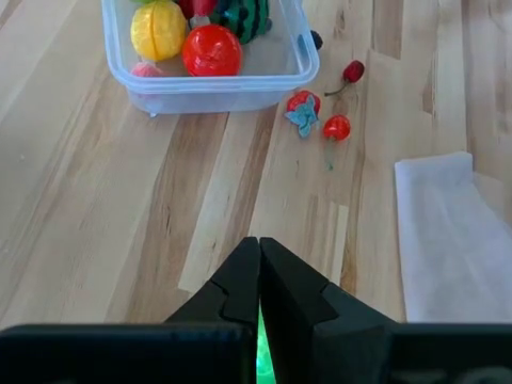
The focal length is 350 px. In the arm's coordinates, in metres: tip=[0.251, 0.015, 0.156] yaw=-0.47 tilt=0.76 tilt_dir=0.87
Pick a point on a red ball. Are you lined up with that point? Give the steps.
Red ball: pixel (212, 49)
Going straight down, the gripper lands at: (201, 303)
Gap right in the picture: about -0.002 m
Gap up in the picture: about 0.210 m
Picture right, in the arm's axes = (cos(yaw), sin(yaw)) = (cos(-0.47), sin(-0.47)) = (0.892, -0.453)
Picture up, in the arm's axes = (-sin(yaw), cos(yaw)) = (0.453, 0.892)
Move = gap right * picture right + gap up * picture up = -0.002 * (0.892, -0.453) + 0.210 * (0.453, 0.892) = (0.093, 0.188) m
New position = tip + move = (0.251, 0.015) + (0.093, 0.188) = (0.344, 0.203) m
Length of the move = sqrt(0.093^2 + 0.188^2) = 0.210 m
Lined up (within 0.02 m)? 0.210 >= 0.02, so no
